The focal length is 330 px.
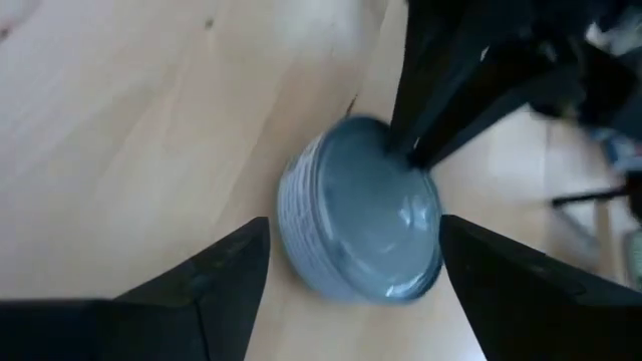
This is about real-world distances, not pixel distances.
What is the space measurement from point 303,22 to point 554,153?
32.4 cm

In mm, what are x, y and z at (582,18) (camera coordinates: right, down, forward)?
(119, -74, 146)

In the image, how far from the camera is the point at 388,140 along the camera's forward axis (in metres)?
0.16

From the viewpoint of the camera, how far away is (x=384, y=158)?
153 mm

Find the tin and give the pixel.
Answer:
(361, 212)

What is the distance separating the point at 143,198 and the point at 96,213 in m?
0.02

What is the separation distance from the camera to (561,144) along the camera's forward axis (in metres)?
0.37

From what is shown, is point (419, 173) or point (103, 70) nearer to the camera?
point (103, 70)

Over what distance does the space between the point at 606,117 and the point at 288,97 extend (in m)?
0.17

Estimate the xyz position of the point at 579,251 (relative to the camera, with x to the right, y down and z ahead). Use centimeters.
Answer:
(27.4, 7.3, 34.0)

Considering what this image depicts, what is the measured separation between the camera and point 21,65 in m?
0.11

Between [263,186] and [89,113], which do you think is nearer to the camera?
[89,113]

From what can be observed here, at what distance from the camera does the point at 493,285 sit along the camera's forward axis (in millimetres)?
78

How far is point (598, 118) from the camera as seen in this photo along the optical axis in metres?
0.18

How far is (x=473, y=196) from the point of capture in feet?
0.82

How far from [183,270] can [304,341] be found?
0.324 ft

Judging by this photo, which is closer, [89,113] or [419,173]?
[89,113]

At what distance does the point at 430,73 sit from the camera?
149 mm
